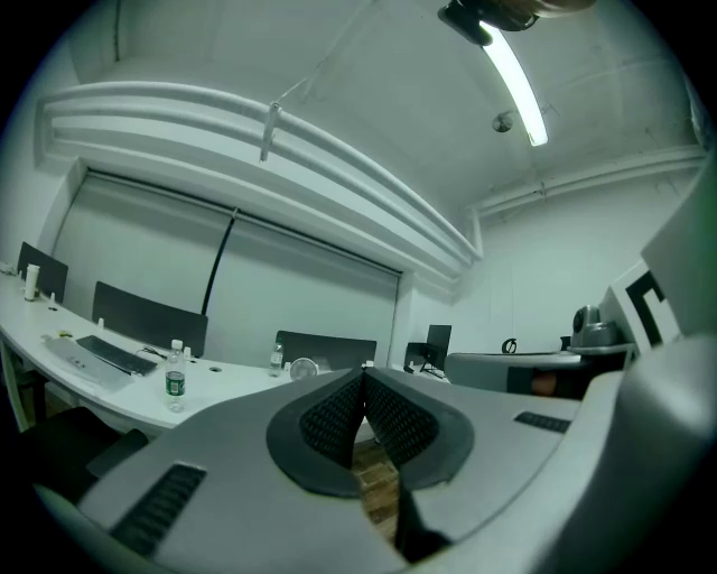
1. Which lies at a shorter distance from the camera: the point at (403,232) or the point at (304,323)?
In this photo, of the point at (403,232) and the point at (304,323), the one closer to the camera is the point at (304,323).
2. Where in the image can you see the small round white fan?
(301,368)
